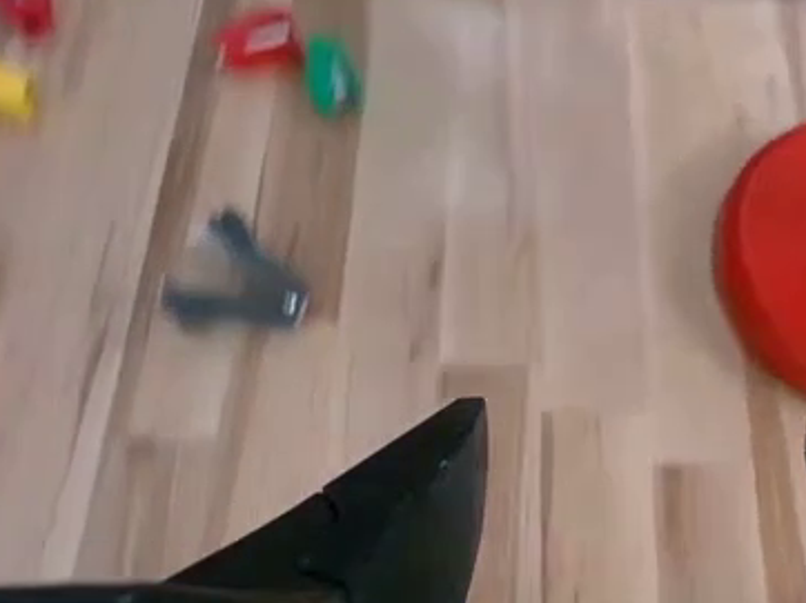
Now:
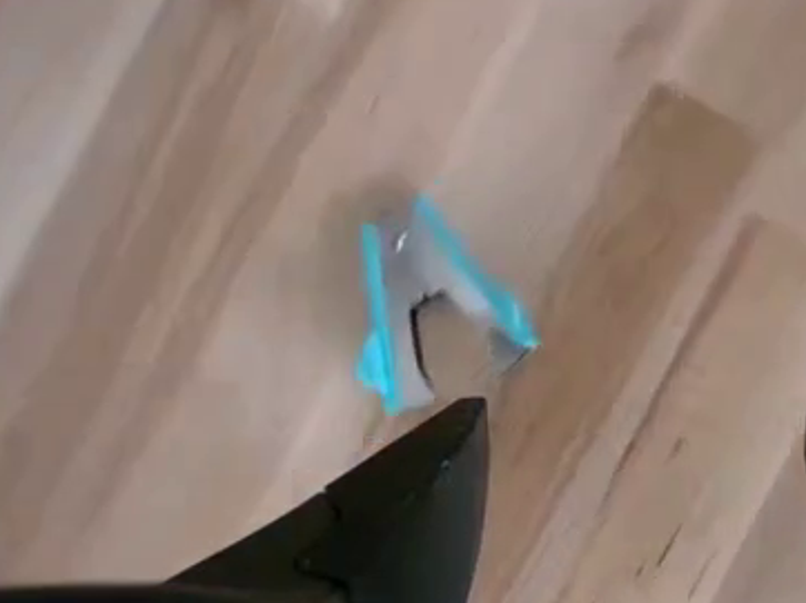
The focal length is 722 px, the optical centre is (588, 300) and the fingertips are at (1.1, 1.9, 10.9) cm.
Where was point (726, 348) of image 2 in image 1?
[573, 509]
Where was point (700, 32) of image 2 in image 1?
[453, 319]
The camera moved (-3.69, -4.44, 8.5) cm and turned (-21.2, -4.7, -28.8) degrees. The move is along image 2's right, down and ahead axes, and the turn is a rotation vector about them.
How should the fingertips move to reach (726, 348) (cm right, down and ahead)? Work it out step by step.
In image 1: (573, 509)
Lens distortion: small
Corrected for the turn = (573, 509) rotated by (21.2, 4.7, 28.8) degrees = (600, 229)
Parallax in x = 600 − 726 = -126 px
Pixels from centre = 600 − 588 = 12 px
Depth = (focal length × move right − pixels from centre × move ahead) ÷ parallax = (722 × (-3.69) − 12 × 8.5) ÷ (-126) = (-2664.18 − 102) ÷ (-126) = -2766.18 ÷ (-126) = 22.0 cm
Right of the camera = (x − centre x) × depth ÷ focal length = (726 − 588) × 22.0 ÷ 722 = 4.2 cm
Down from the camera = (y − centre y) × depth ÷ focal length = (348 − 300) × 22.0 ÷ 722 = 1.5 cm
From the fingertips = (right, down, depth) − fingertips = (4.2, 1.5, 22.0) − (1.1, 1.9, 10.9) = (3.1, -0.4, 11.1) cm
Between the fingers? no
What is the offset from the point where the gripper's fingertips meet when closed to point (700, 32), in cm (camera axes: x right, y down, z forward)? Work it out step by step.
In image 1: (453, 319)
Lens distortion: small
Corrected for the turn = (453, 319) rotated by (21.2, 4.7, 28.8) degrees = (581, -4)
Parallax in x = 581 − 700 = -119 px
Pixels from centre = 581 − 588 = -7 px
Depth = (focal length × move right − pixels from centre × move ahead) ÷ parallax = (722 × (-3.69) − (-7) × 8.5) ÷ (-119) = (-2664.18 − (-59.5)) ÷ (-119) = -2604.68 ÷ (-119) = 21.9 cm
Right of the camera = (x − centre x) × depth ÷ focal length = (700 − 588) × 21.9 ÷ 722 = 3.4 cm
Down from the camera = (y − centre y) × depth ÷ focal length = (32 − 300) × 21.9 ÷ 722 = -8.1 cm
From the fingertips = (right, down, depth) − fingertips = (3.4, -8.1, 21.9) − (1.1, 1.9, 10.9) = (2.3, -10.0, 11.0) cm
Between the fingers? no
